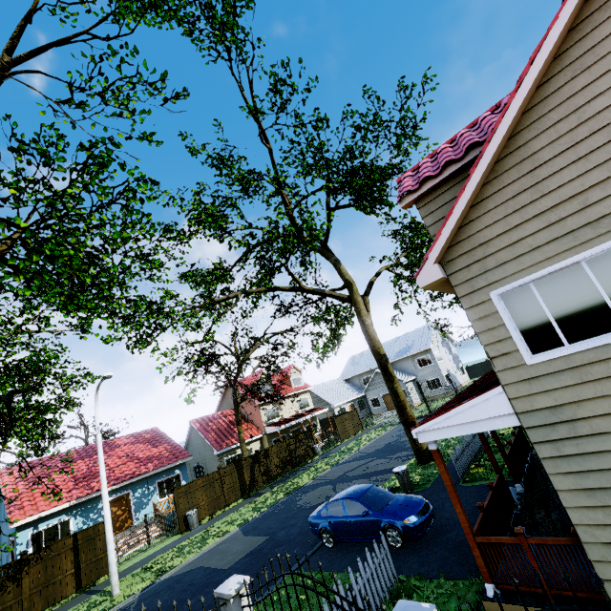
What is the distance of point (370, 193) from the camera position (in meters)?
20.6

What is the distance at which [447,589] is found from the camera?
6793 mm

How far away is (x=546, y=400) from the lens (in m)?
5.11

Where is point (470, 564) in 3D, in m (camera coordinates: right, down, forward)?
(3.93, 6.18, 7.29)

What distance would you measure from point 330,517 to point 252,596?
3236 mm

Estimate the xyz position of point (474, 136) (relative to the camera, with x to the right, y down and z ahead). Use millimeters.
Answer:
(3564, -3564, 6426)

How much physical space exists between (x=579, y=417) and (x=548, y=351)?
3.51 ft

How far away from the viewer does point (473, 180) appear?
18.5 feet

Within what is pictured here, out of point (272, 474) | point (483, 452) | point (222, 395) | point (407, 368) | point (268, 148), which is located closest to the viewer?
point (483, 452)

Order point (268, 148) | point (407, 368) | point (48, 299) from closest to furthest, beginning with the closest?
point (48, 299), point (268, 148), point (407, 368)

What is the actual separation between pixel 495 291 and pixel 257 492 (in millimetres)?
22793

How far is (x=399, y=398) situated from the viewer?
1681cm

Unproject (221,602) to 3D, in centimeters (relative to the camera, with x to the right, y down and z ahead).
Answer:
(-138, 484, 497)

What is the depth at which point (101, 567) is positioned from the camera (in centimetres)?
1542

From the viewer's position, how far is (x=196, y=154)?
1953 cm

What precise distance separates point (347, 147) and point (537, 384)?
669 inches

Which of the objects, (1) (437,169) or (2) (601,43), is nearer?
(2) (601,43)

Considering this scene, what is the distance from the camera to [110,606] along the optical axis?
12.0 metres

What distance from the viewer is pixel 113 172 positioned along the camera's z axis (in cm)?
807

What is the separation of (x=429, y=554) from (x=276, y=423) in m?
24.0

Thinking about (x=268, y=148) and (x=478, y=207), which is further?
(x=268, y=148)

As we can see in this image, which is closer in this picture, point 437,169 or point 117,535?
point 437,169

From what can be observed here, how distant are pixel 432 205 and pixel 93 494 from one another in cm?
2506
